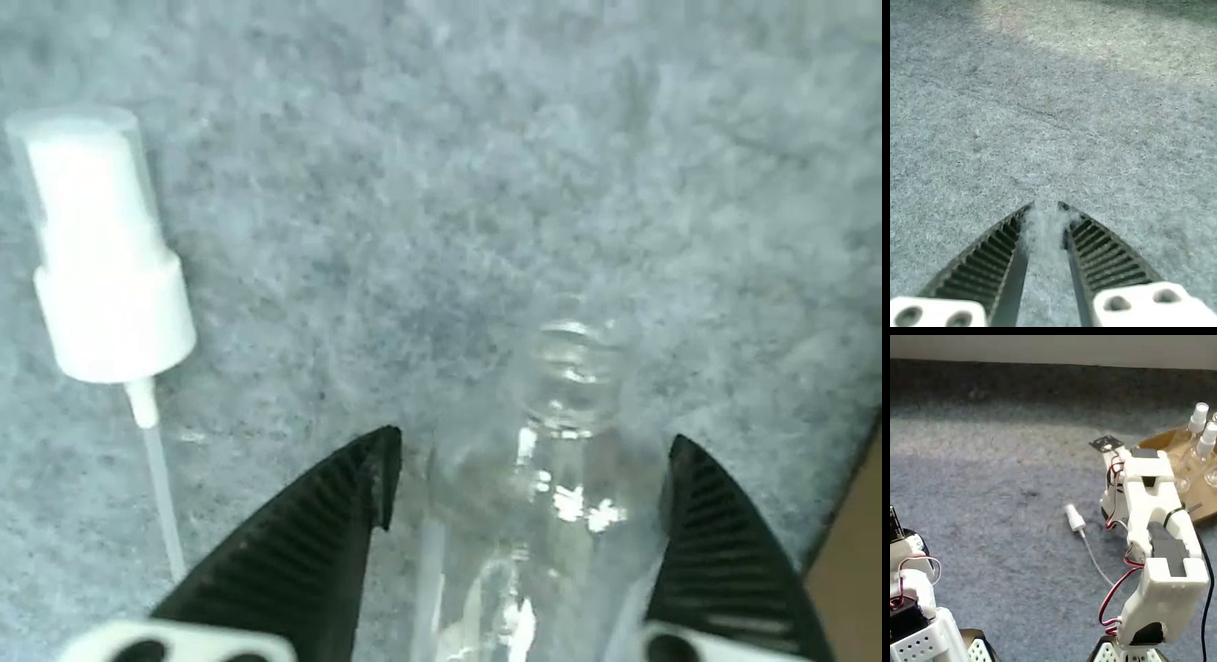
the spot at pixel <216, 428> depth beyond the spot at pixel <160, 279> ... 3.0 cm.
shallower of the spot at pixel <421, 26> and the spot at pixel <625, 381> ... The spot at pixel <421, 26>.
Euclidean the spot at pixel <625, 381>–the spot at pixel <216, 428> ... 8.7 cm.
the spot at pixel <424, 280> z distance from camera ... 11.4 cm.
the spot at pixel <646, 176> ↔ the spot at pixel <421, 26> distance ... 4.3 cm.
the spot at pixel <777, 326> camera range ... 11.3 cm.
